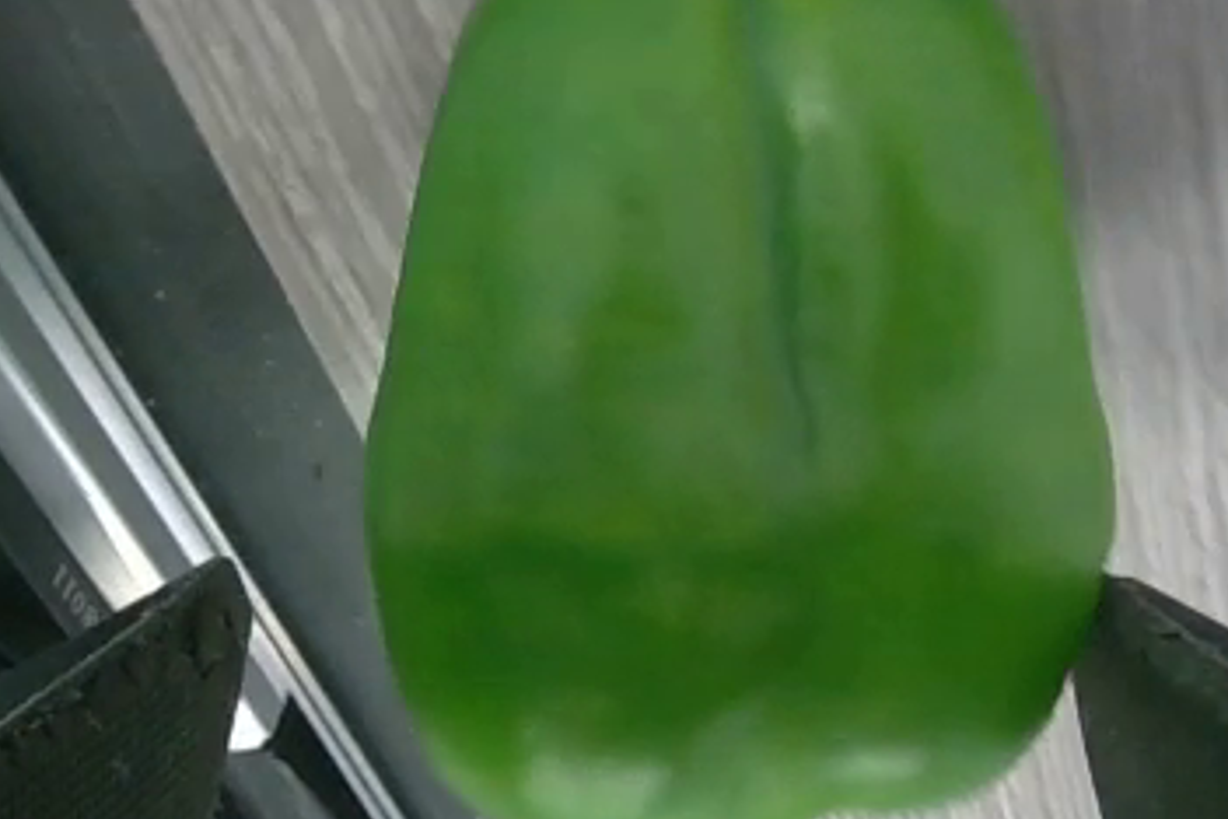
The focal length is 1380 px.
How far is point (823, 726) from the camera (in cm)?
12.9
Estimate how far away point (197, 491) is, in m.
0.213
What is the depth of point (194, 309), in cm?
19.1
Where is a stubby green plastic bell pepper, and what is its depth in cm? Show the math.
Location: (743, 463)
Edges: (378, 394), (1088, 371)
Span in pixels = √((1088 - 378)² + (394 - 371)²) = 710 px
True span ≈ 7.0 cm
Depth = focal length × true span / span in pixels = 1380 × 7.0 / 710 = 13.6 cm
